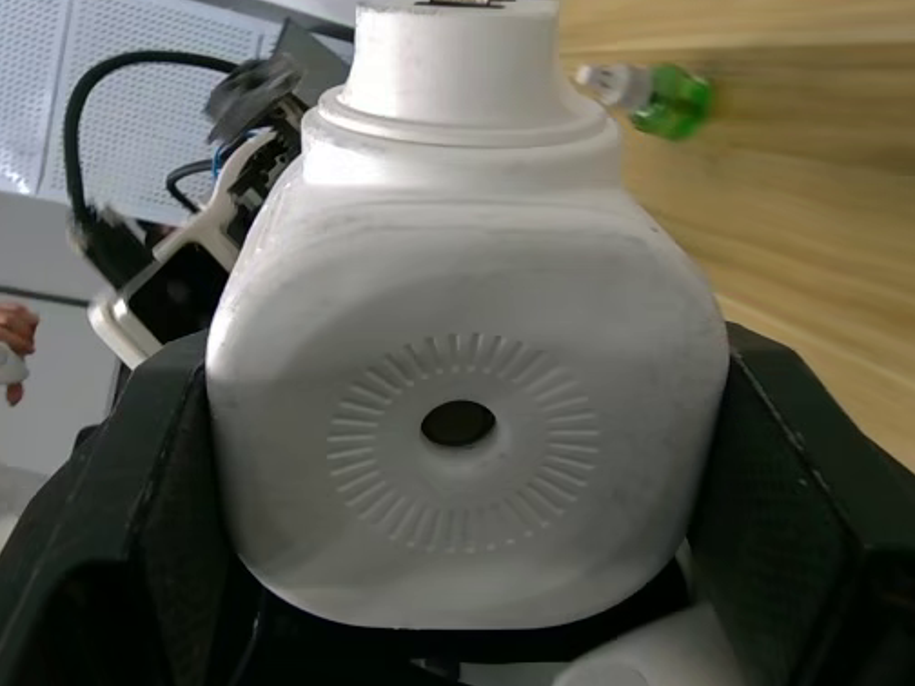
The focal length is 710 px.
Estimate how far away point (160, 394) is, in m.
0.076
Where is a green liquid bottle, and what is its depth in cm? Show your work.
Position in the image: (665, 98)
Edge pixels: (642, 128), (644, 67)
Span in pixels = √((644 − 642)² + (128 − 67)²) = 61 px
Actual span ≈ 3.9 cm
Depth = focal length × actual span / span in pixels = 710 × 3.9 / 61 = 45.4 cm
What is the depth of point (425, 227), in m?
0.070
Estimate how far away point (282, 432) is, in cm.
7.6
